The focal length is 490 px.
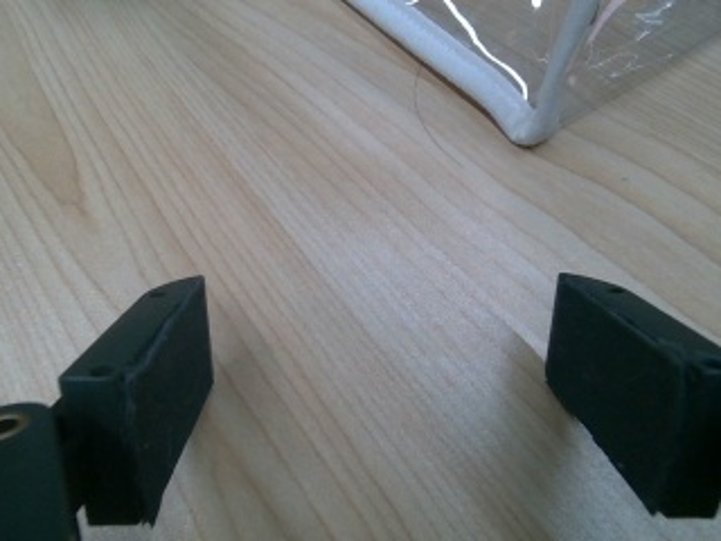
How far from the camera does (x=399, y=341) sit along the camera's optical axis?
0.355 ft

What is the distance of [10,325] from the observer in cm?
10.6

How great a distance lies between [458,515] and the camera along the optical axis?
9.2 centimetres

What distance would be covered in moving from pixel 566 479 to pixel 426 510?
2.8 centimetres

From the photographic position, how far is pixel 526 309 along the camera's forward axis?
0.11 meters

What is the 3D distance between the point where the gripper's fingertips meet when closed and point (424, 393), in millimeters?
23

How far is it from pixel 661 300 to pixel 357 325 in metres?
0.07

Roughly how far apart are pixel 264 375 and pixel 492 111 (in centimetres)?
9.6

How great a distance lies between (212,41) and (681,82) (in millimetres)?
148

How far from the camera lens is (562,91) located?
12.6 centimetres

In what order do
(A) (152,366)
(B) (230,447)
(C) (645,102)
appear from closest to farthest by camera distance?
(A) (152,366)
(B) (230,447)
(C) (645,102)

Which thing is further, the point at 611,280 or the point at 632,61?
the point at 632,61

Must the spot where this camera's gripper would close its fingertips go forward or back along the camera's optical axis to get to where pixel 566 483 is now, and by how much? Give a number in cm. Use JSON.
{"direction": "back", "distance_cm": 1.7}

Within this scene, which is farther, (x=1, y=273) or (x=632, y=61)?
(x=632, y=61)

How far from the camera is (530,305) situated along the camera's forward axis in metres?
0.11

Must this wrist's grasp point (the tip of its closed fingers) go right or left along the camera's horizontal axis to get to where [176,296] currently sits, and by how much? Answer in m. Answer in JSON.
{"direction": "left", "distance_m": 0.034}

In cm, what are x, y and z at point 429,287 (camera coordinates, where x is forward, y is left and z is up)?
(11.5, -1.6, -0.4)

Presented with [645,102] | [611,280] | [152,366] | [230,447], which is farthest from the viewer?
[645,102]

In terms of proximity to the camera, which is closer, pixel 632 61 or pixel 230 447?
pixel 230 447

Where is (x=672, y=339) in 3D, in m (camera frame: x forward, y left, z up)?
(0.067, -0.041, -0.009)

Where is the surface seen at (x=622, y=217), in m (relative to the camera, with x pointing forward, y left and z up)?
(0.127, -0.067, 0.014)

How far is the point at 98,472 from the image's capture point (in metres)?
0.06

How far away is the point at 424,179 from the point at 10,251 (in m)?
0.11

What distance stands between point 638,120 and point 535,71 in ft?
0.11

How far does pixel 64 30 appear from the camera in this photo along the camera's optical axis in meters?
0.16

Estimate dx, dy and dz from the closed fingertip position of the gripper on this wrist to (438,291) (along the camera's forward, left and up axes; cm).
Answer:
(0.2, -1.4, 0.2)

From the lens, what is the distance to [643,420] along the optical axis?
6.8cm
